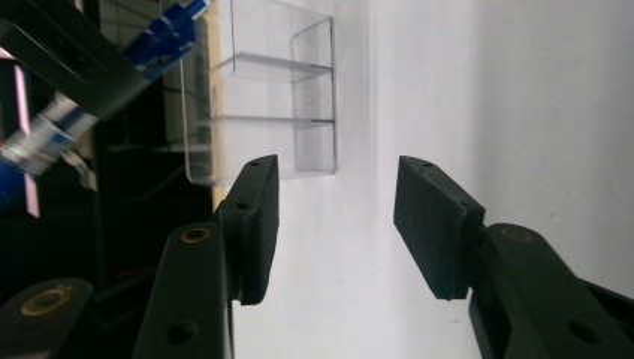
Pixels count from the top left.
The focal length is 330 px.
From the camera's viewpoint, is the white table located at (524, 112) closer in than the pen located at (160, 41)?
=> No
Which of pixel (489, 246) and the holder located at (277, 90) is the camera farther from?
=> holder located at (277, 90)
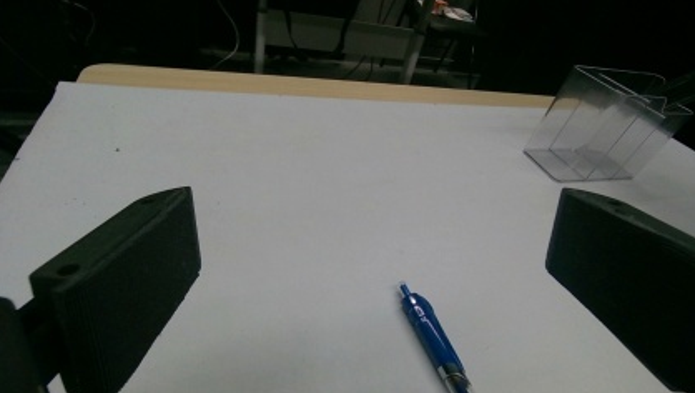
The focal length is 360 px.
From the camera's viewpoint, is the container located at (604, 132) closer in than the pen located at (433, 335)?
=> No
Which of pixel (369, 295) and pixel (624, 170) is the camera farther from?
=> pixel (624, 170)
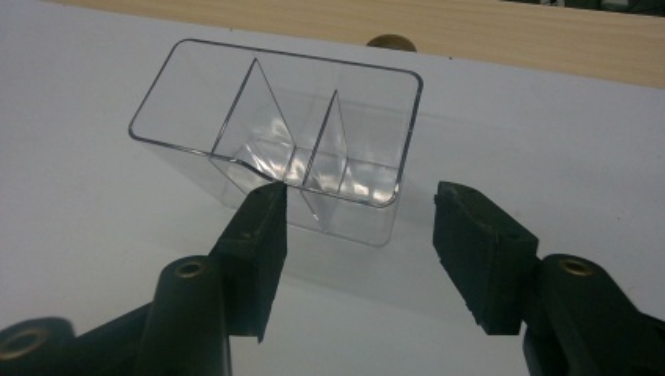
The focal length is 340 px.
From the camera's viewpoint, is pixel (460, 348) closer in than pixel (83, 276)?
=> Yes
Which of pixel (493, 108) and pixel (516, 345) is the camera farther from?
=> pixel (493, 108)
